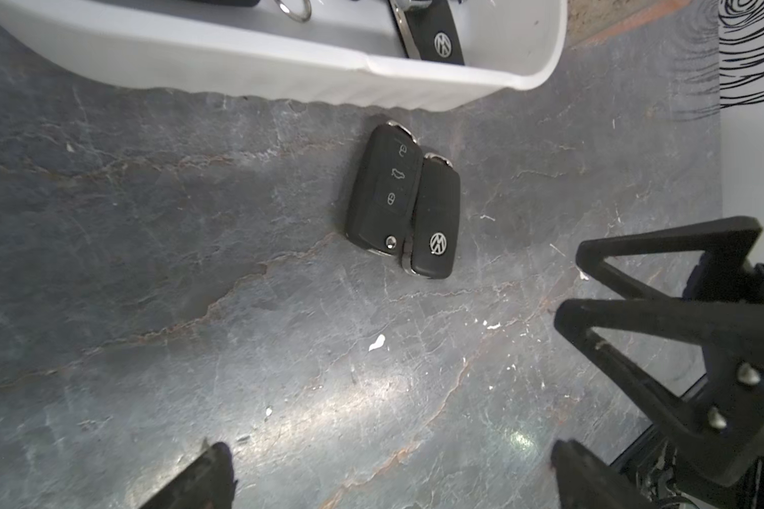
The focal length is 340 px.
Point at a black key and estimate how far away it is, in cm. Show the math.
Location: (388, 177)
Edge pixels: (372, 250), (399, 124)
Size in pixels = √((399 − 372)² + (250 − 124)²) = 129 px
True size ≈ 6.8 cm
Distance = focal length × true size / size in pixels = 340 × 6.8 / 129 = 17.9 cm
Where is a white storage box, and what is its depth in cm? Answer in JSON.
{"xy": [125, 37], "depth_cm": 7.9}
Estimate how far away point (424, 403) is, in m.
0.214
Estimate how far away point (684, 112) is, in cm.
44.0
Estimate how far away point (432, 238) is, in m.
0.194
